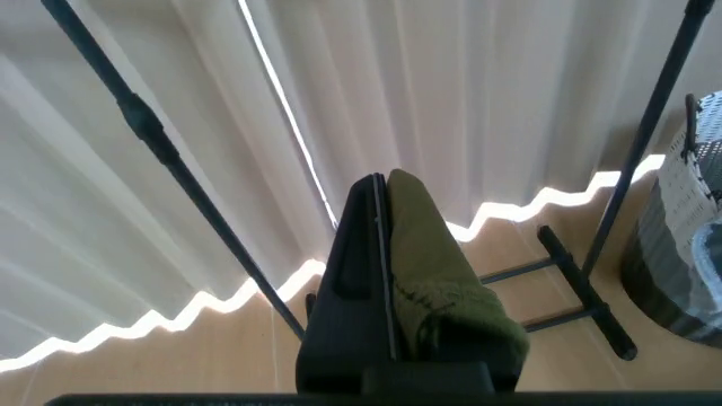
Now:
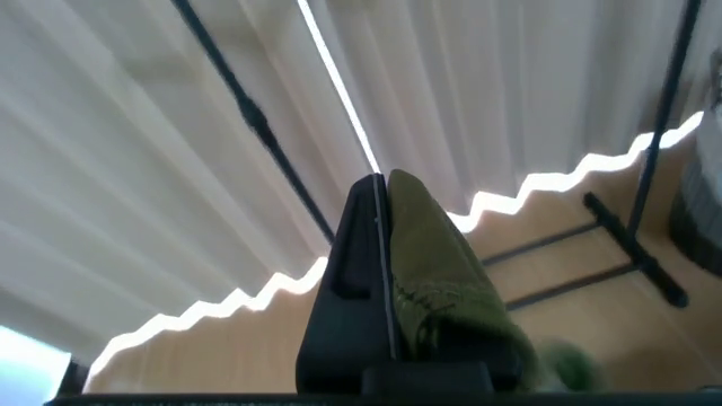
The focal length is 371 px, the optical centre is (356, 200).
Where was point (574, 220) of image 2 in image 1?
[528, 255]
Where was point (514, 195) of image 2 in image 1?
[468, 225]
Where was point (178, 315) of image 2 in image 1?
[78, 339]
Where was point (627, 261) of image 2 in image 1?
[579, 305]
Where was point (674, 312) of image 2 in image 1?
[621, 365]
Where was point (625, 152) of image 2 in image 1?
[583, 190]
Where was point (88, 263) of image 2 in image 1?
out of view
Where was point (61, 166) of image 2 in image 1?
out of view
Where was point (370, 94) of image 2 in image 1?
[315, 99]
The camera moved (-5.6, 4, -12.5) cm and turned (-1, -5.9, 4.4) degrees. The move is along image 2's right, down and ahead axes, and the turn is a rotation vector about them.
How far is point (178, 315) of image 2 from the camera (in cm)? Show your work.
Same point in image 1: (78, 339)
Lens distortion: small
Without the rotation = (78, 339) rotated by (1, 5.9, -4.4) degrees = (145, 341)
Disparity in x = 145 - 178 = -33 px
Pixels from centre = 145 - 356 = -211 px
Depth = (focal length * move right - pixels from centre * move ahead) / disparity = (371 * (-5.6) - (-211) * (-12.5)) / (-33) = (-2077.6 - 2637.5) / (-33) = -4715.1 / (-33) = 142.9 cm
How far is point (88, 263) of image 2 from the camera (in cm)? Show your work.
Same point in image 1: out of view, so can't triangulate
Depth ≈ 115.8 cm
